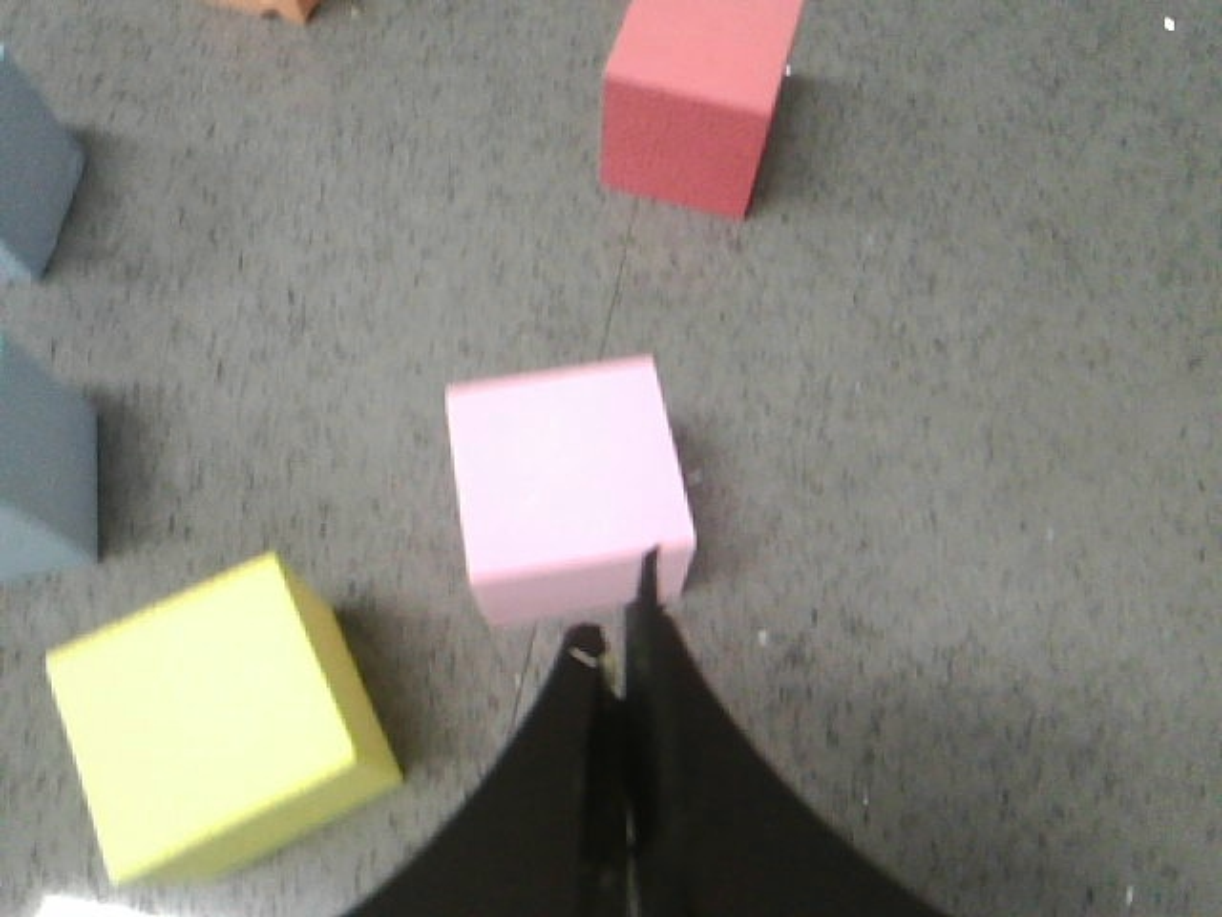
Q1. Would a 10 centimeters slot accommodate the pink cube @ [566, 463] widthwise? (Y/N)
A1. Y

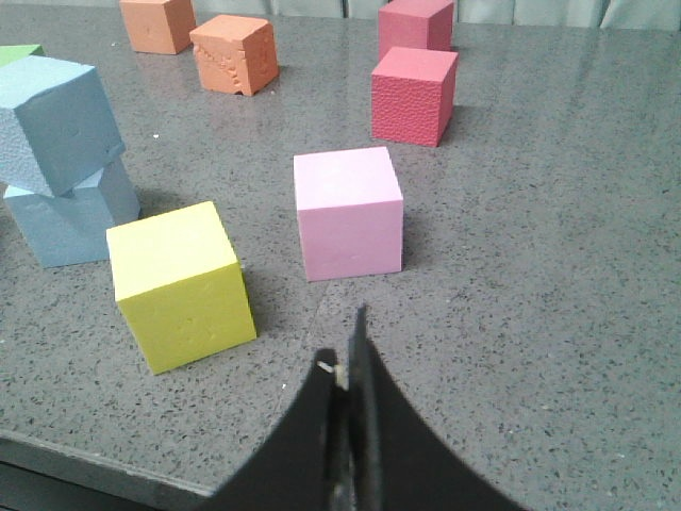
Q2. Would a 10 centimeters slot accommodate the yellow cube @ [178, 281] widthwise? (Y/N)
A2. Y

